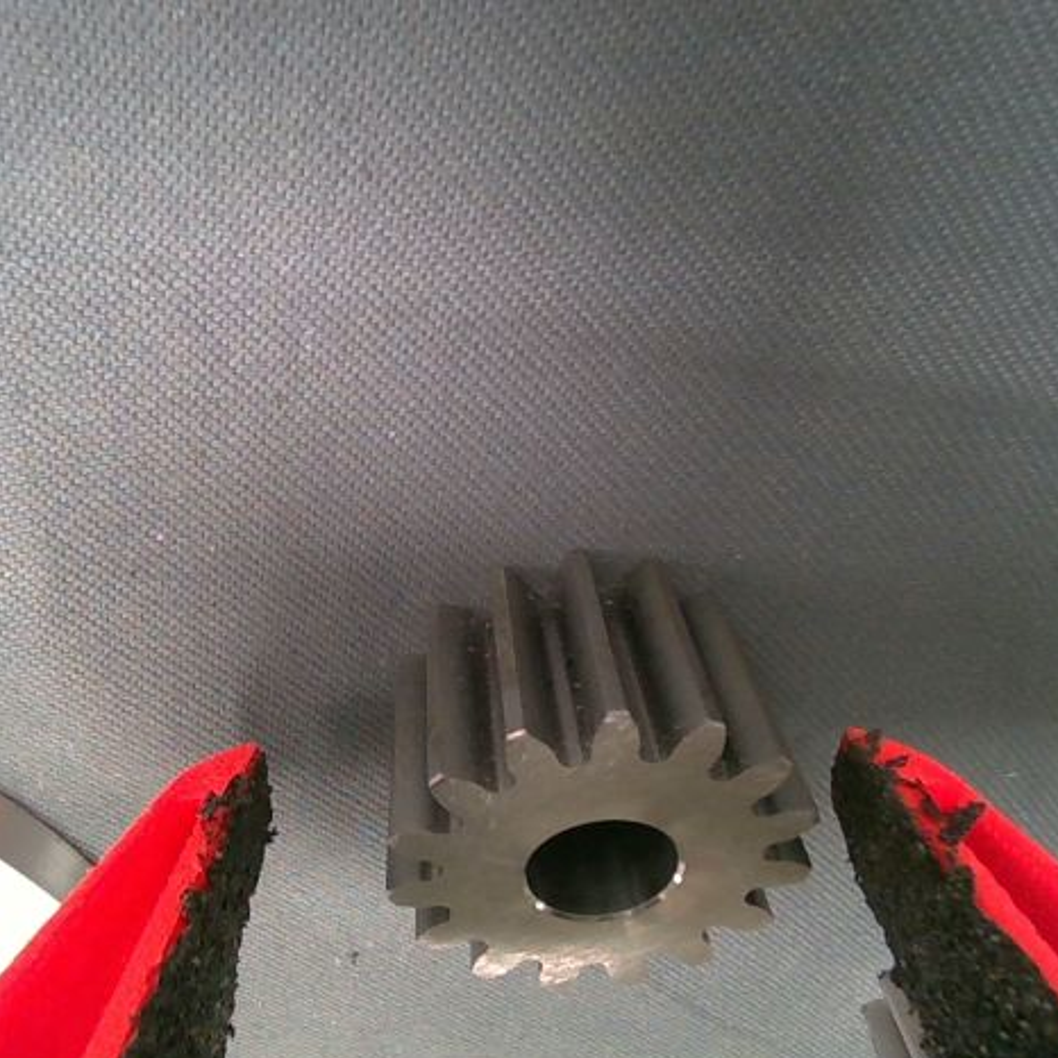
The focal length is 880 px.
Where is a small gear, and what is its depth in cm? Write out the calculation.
Pixel: (591, 818)
Endpoints: (396, 759), (801, 781)
Span in the image = sqrt((801 - 396)^2 + (781 - 759)^2) = 406 px
Physical span ≈ 3.9 cm
Depth = focal length * physical span / span in the image = 880 * 3.9 / 406 = 8.5 cm
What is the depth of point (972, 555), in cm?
10.0
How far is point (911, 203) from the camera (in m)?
0.079
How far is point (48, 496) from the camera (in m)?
0.088
